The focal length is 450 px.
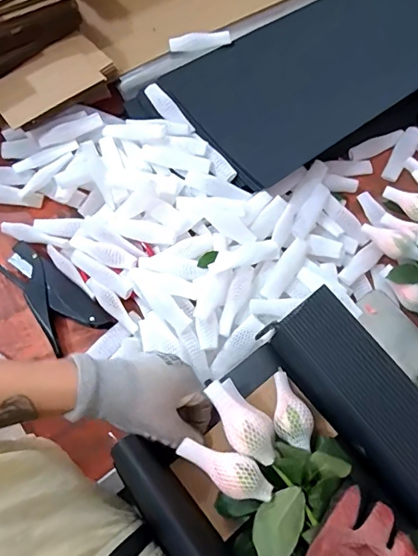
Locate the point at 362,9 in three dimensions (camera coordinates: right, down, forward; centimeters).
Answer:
(24.2, -42.1, 70.0)

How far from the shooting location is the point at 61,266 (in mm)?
571

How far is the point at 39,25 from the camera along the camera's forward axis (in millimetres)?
630

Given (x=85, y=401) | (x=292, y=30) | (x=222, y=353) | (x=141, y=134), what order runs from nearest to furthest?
(x=85, y=401) → (x=222, y=353) → (x=141, y=134) → (x=292, y=30)

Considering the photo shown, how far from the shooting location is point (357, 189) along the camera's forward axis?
2.033ft

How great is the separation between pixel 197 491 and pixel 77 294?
27.7 centimetres

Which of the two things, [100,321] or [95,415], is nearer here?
[95,415]

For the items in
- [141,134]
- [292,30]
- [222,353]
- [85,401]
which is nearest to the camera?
[85,401]

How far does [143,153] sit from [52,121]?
151 mm

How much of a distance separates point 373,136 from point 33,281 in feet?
1.67

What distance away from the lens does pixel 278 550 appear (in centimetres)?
33.5

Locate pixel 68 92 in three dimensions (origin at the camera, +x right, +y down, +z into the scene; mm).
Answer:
(-185, -245, 600)

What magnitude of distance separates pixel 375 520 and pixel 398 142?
52.2cm

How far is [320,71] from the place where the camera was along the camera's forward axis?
0.69m

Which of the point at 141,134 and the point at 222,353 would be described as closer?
the point at 222,353

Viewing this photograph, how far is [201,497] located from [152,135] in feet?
1.44

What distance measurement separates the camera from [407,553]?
332mm

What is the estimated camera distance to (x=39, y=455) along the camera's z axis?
349 millimetres

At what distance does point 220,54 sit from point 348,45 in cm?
20.4

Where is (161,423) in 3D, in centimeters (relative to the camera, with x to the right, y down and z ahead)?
(-4.0, 12.4, 37.5)

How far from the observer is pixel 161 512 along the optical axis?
33.8 cm

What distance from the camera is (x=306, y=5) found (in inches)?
27.39
